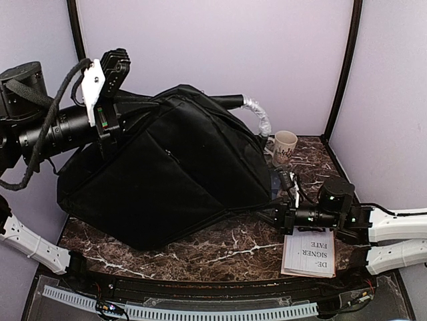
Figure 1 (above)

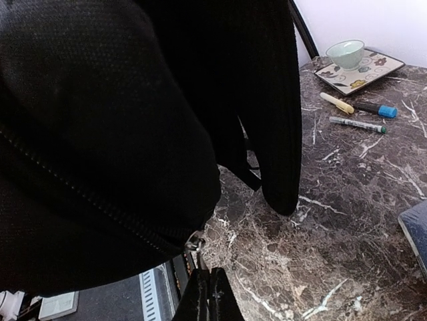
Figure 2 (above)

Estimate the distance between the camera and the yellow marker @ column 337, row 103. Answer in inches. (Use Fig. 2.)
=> about 17.8 in
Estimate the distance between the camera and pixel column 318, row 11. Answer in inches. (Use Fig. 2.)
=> about 24.1 in
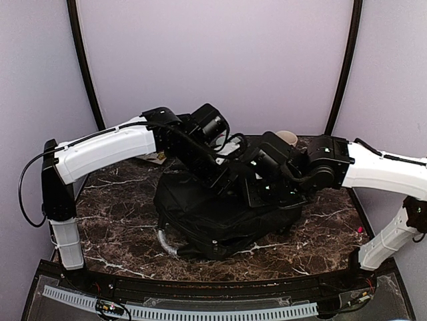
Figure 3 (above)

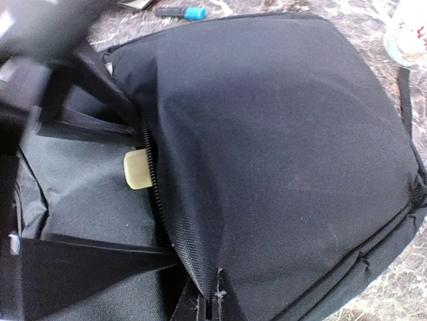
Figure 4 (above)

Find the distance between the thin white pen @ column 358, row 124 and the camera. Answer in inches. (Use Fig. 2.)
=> about 14.9 in
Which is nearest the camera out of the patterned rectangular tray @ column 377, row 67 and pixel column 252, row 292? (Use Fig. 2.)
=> pixel column 252, row 292
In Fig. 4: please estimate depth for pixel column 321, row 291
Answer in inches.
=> about 5.1 in
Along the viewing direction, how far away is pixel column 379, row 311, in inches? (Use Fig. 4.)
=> about 8.8 in
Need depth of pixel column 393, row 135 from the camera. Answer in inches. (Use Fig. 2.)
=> about 12.4 in
